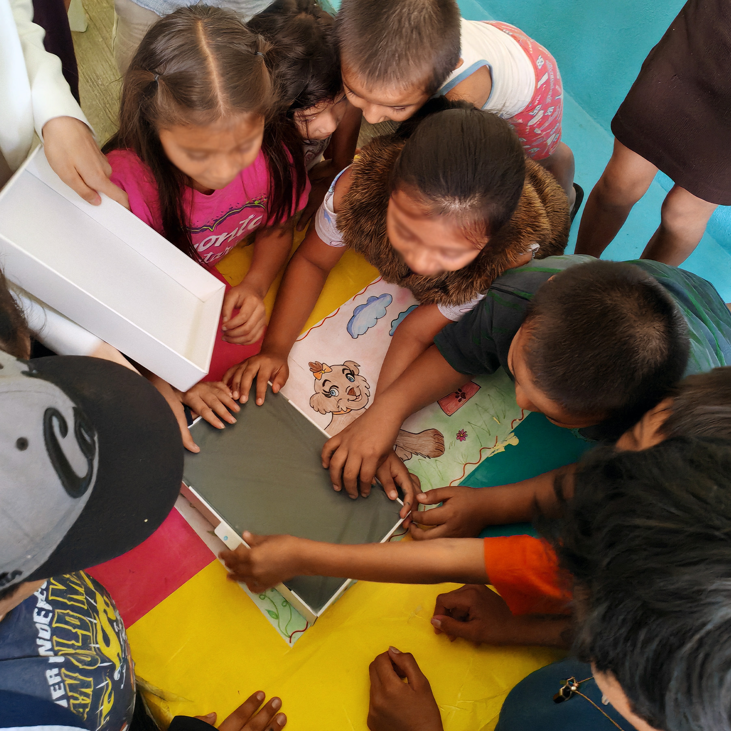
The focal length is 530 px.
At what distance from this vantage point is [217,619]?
0.70 metres

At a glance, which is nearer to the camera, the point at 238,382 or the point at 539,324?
the point at 539,324

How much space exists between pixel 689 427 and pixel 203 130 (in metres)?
0.64

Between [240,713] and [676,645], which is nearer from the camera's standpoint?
[676,645]

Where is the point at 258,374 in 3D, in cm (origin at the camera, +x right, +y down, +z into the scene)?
(-17, 1, 83)

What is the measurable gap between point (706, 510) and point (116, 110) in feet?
4.39

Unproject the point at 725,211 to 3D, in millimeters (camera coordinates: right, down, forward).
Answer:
(963, -411, 1412)

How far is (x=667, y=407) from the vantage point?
1.92ft

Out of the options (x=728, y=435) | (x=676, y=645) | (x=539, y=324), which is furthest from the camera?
(x=539, y=324)

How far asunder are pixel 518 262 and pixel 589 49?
1125 mm

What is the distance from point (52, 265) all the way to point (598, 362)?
623 millimetres

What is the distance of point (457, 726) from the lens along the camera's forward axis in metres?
0.68

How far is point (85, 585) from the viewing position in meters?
0.57

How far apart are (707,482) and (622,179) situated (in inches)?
32.0

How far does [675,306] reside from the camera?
0.62m

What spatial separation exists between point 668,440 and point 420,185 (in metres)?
0.39

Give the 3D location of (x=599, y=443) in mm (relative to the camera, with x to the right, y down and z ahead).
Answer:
(339, 113, 767)

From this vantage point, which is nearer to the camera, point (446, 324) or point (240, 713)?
point (240, 713)

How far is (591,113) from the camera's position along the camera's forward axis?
157cm

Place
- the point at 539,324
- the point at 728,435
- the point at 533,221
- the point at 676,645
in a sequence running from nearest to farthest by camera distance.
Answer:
1. the point at 676,645
2. the point at 728,435
3. the point at 539,324
4. the point at 533,221

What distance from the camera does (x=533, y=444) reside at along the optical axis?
2.90 ft

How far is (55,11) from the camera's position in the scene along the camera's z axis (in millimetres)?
827

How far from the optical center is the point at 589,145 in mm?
1518
